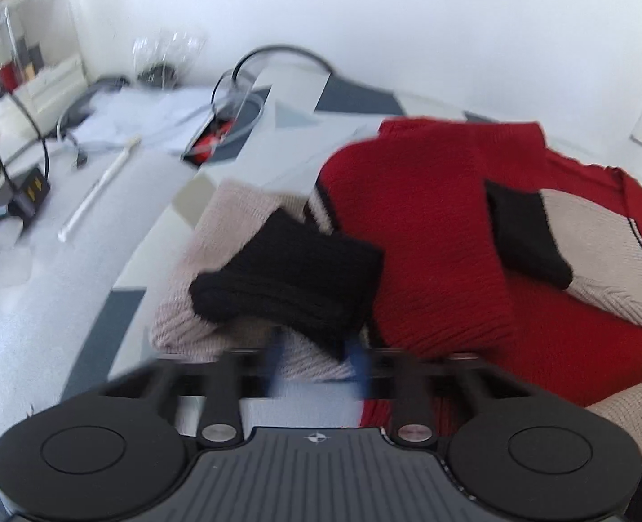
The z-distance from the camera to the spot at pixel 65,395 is 5.9in.
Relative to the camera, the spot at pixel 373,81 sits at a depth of 15.7in.
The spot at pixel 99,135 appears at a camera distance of 13.2in.
